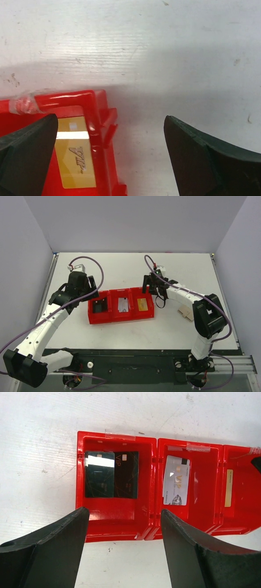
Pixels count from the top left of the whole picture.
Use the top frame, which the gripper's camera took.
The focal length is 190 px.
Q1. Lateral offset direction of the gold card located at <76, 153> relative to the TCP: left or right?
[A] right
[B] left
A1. B

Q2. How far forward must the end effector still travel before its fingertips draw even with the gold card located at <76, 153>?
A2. 9 millimetres

